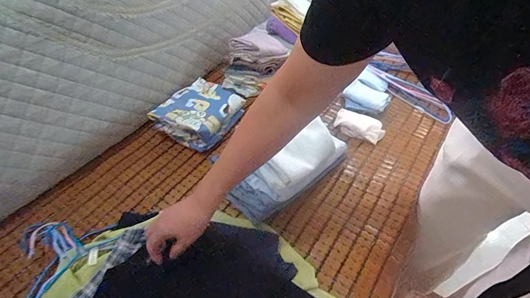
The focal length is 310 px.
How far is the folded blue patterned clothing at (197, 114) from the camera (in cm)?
81.9
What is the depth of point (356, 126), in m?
0.800
